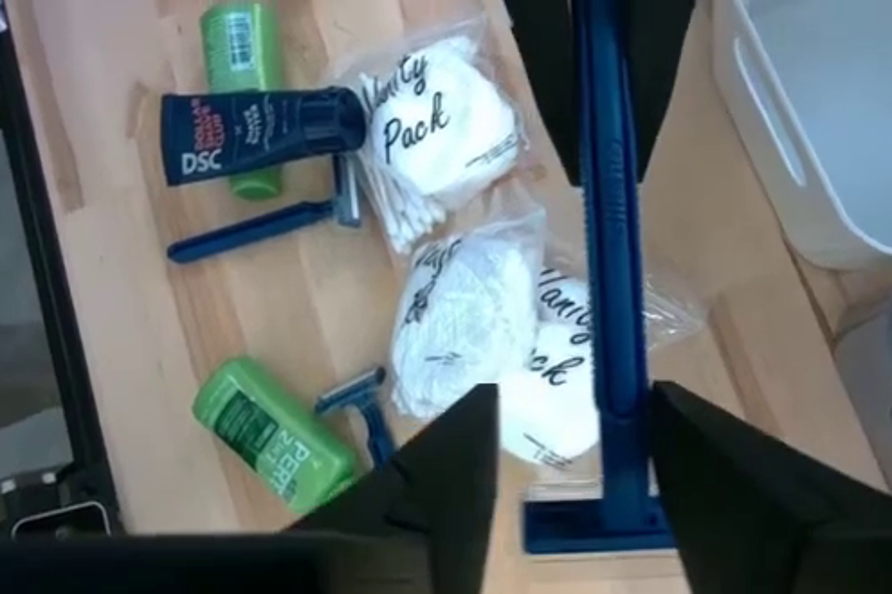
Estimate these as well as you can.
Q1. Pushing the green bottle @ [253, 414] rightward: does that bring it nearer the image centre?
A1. Yes

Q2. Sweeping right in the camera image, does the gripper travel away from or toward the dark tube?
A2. Away from

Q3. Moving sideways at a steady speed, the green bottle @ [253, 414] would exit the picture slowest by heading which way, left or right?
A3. Right

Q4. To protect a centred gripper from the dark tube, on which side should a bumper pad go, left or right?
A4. Left

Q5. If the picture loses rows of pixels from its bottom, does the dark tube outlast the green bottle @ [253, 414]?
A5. Yes

